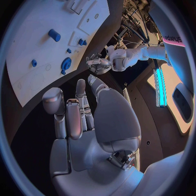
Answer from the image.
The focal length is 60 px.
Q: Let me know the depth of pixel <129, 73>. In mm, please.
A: Maybe 2388 millimetres.
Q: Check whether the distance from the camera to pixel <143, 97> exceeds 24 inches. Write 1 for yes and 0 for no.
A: 1
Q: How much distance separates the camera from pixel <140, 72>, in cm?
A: Looks like 227 centimetres.
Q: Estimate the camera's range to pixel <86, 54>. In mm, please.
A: 389 millimetres, roughly.
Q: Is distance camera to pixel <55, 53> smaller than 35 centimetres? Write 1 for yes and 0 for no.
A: 1
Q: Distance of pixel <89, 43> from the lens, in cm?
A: The depth is 28 centimetres.
